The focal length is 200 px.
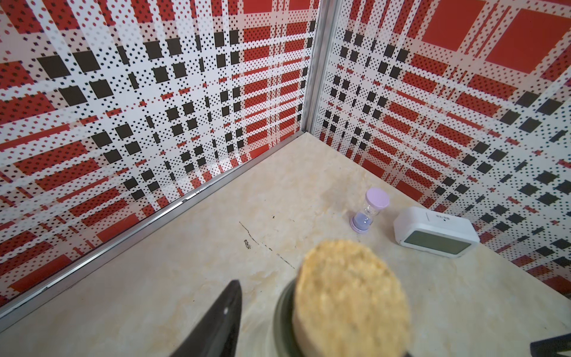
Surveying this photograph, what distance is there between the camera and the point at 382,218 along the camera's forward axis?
1.558ft

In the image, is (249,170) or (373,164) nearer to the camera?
(249,170)

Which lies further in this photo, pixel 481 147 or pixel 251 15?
pixel 481 147

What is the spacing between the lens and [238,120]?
1.617ft

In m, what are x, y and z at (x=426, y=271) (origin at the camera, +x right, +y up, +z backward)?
(0.277, -0.179, -0.404)

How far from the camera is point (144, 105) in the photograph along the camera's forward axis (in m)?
0.324

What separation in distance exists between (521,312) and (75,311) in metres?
0.759

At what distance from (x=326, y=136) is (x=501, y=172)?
435 mm

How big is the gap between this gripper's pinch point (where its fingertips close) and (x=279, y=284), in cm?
29.3

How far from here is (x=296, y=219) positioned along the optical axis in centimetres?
44.7

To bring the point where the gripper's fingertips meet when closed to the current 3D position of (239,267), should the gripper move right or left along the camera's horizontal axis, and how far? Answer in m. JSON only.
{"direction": "left", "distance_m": 0.090}

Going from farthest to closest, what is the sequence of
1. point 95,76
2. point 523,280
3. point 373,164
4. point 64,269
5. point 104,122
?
1. point 373,164
2. point 523,280
3. point 64,269
4. point 104,122
5. point 95,76

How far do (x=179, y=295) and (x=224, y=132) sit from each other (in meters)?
0.323

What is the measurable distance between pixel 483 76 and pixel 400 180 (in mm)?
284

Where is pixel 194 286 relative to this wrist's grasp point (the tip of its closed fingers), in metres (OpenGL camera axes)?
(-0.161, -0.124, -0.246)

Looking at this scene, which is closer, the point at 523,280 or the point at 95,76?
the point at 95,76

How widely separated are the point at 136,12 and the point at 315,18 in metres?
0.384

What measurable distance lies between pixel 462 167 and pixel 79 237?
79.7cm

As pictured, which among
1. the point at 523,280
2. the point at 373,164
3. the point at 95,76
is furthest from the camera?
the point at 373,164

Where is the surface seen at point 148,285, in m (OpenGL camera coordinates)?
(-0.233, -0.170, -0.334)

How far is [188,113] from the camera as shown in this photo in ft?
1.284

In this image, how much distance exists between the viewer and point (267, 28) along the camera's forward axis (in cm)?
40.6

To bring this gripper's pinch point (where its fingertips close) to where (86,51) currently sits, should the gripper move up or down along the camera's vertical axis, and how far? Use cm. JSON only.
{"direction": "up", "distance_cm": 19.2}

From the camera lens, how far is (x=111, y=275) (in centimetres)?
33.8

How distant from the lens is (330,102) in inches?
24.40

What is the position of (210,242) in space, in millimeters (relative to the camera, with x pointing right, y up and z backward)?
(-153, -122, -392)

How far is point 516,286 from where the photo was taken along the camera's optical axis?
405 mm
